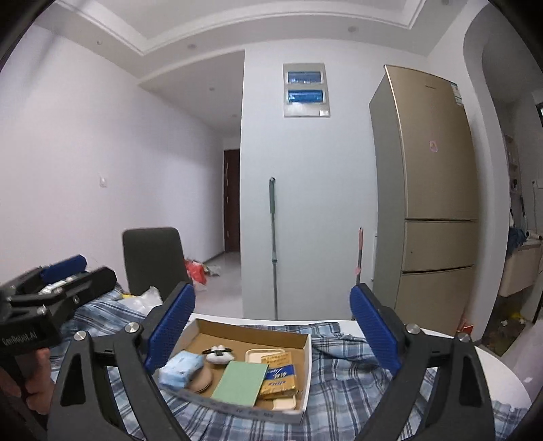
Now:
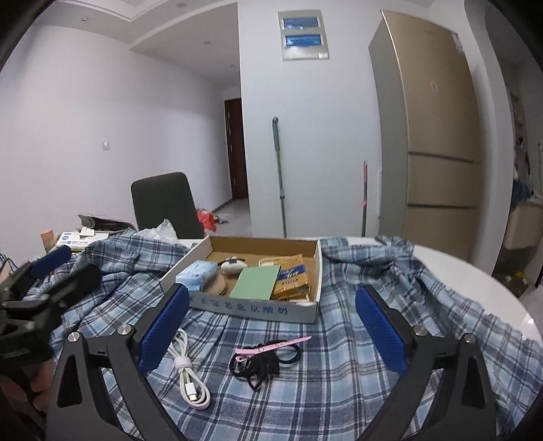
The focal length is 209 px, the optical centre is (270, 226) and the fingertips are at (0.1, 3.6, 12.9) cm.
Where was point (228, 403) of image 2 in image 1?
out of view
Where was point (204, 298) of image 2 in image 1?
[188, 394]
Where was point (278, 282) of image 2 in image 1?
[265, 382]
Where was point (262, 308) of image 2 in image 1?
[247, 411]
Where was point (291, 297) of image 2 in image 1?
[278, 397]
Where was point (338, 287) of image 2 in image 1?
[326, 386]
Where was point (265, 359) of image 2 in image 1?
out of view
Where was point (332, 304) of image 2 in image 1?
[319, 406]
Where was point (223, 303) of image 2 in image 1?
[208, 402]
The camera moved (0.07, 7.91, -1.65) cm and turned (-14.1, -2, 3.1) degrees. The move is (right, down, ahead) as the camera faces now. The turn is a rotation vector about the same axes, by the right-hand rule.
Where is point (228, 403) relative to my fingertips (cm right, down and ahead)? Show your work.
Same point in image 1: out of view, so can't triangulate
Depth by eye ≈ 14.5 cm
Right of the camera ≈ -4.1 cm
Down from the camera ≈ 17.2 cm
From the fingertips = (right, down, depth) - fingertips = (-4.1, 17.2, 14.5) - (0.1, 3.6, 12.9) = (-4.2, 13.6, 1.6) cm
Would the fingertips close on that exact spot? no
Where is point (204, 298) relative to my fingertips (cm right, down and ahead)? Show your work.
Same point in image 1: (188, 394)
Lens distortion: too large to triangulate
Depth by eye ≈ 27.1 cm
Right of the camera ≈ -9.3 cm
Down from the camera ≈ 10.0 cm
From the fingertips = (right, down, depth) - fingertips = (-9.3, 10.0, 27.1) - (0.1, 3.6, 12.9) = (-9.4, 6.4, 14.2) cm
Would the fingertips close on that exact spot? no
